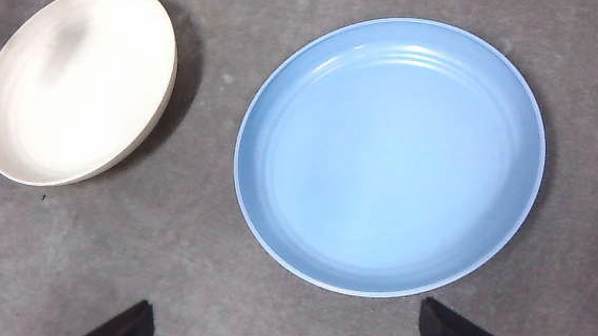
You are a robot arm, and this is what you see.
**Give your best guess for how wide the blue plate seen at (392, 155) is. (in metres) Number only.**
0.197

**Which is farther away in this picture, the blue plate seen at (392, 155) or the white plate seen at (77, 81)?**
white plate

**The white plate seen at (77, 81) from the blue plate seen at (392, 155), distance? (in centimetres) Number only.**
29.7

